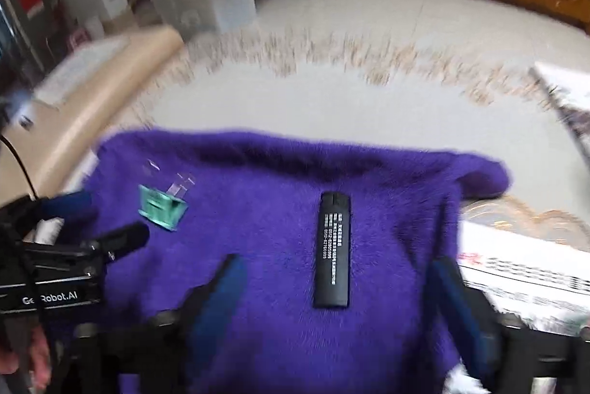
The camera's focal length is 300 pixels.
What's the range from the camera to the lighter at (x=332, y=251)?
0.18 meters.
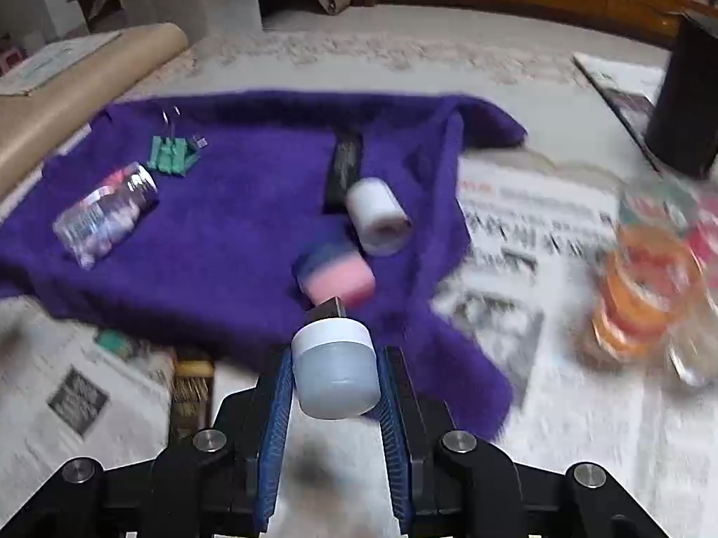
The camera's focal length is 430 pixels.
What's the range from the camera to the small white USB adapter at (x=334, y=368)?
0.11 meters.
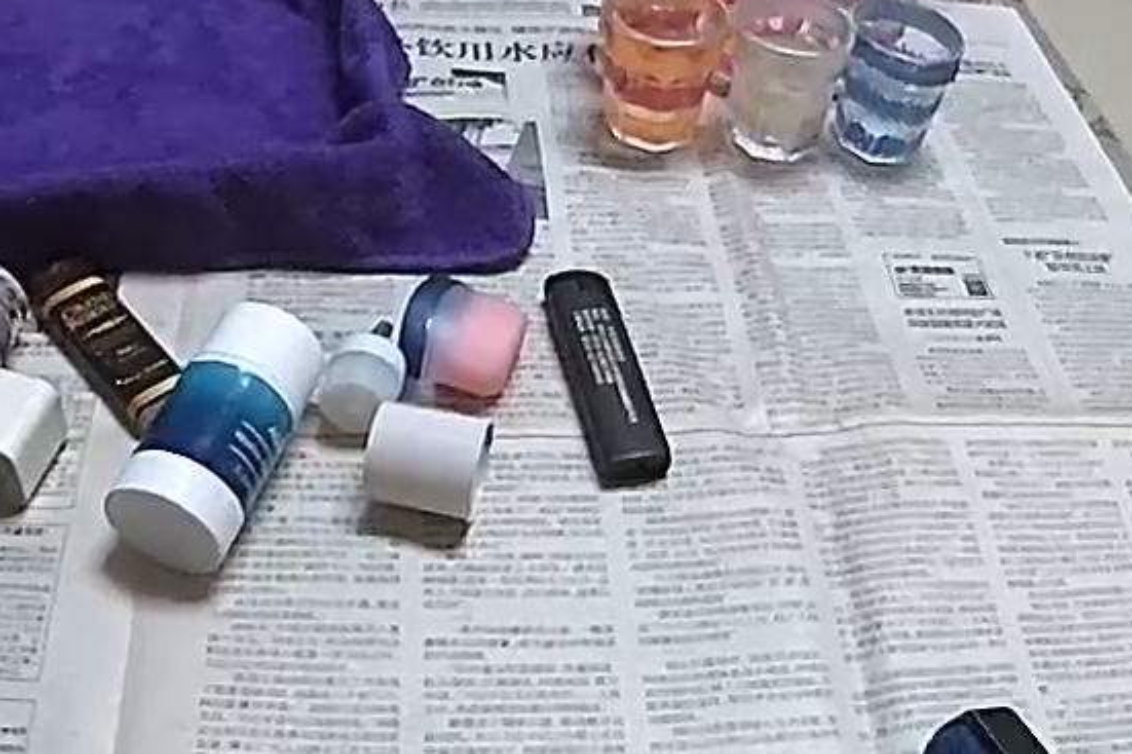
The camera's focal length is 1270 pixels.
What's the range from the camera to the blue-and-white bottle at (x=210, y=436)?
0.34 meters.
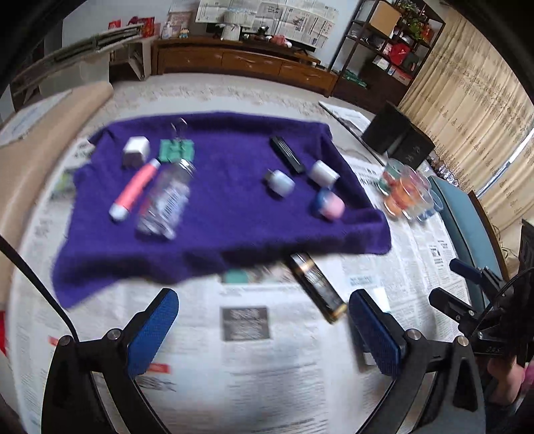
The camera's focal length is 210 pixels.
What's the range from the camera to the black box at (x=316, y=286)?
0.18 meters.
